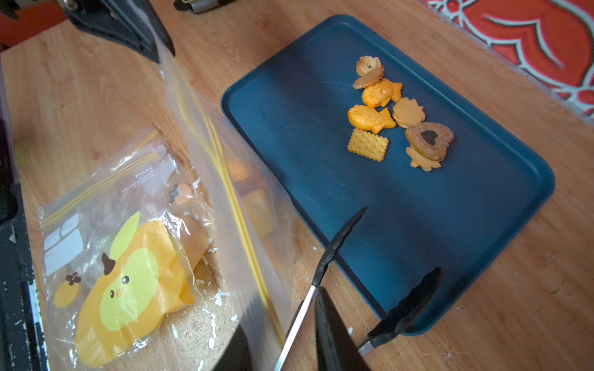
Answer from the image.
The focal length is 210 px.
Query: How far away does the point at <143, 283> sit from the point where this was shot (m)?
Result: 0.217 m
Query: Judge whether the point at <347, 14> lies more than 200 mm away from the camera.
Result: yep
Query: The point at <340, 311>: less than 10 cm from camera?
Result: nope
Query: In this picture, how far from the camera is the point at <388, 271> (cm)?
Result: 23.6 cm
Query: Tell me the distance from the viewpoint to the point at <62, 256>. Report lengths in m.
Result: 0.256 m
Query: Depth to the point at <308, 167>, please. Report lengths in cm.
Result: 28.3 cm
